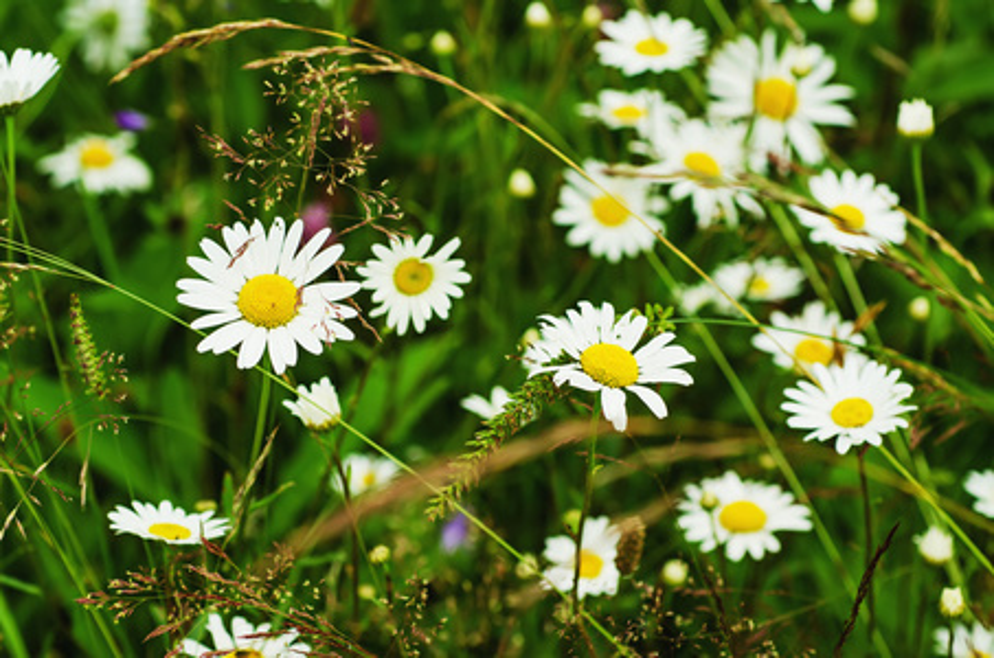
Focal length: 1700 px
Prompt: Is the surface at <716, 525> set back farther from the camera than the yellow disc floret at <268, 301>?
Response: Yes.

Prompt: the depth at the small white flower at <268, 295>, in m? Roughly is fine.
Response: 0.46 meters.

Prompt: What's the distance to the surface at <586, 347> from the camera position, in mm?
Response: 463 millimeters.

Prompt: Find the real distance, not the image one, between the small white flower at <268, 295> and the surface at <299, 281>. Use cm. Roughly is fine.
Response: 1 centimeter.

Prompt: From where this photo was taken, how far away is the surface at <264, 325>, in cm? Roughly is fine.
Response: 46 centimeters.

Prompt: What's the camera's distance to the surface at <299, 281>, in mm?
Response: 466 millimeters.

